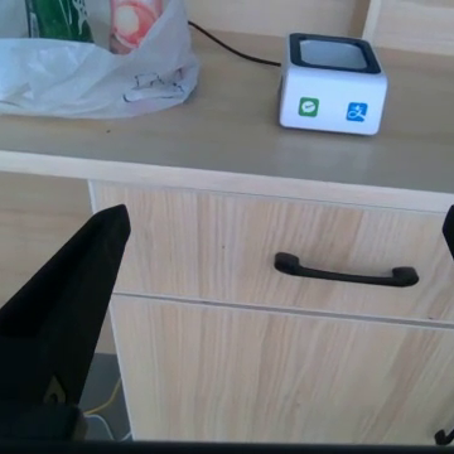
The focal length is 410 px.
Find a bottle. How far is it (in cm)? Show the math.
Location: (56, 27)
Endpoints: (28, 21), (87, 21)
Apparent span = 87 - 28 = 59 px
Real span: about 5.8 cm
Distance = focal length * real span / apparent span = 410 * 5.8 / 59 = 40.3 cm
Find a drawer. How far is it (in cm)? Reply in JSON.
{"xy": [207, 235], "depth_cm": 35.6}
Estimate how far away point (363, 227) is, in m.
0.34
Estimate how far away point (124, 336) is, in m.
0.45
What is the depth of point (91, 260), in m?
0.10
